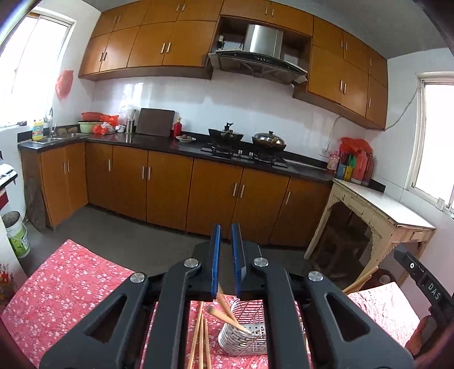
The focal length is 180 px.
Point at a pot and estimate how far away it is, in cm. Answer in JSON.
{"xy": [268, 140], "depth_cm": 141.8}
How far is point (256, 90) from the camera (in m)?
1.631
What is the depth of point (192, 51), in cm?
118.9
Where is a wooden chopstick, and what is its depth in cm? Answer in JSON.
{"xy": [201, 309], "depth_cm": 30.8}
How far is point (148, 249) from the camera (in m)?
1.226
